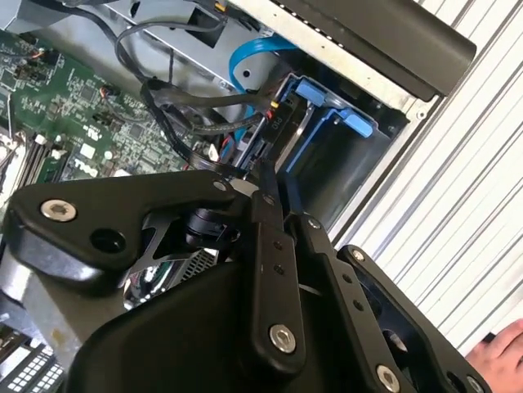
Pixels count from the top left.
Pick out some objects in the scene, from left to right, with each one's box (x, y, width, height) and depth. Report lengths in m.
- green motherboard: [0, 32, 185, 159]; 0.332 m
- blue drive bracket: [287, 108, 89, 65]; 0.176 m

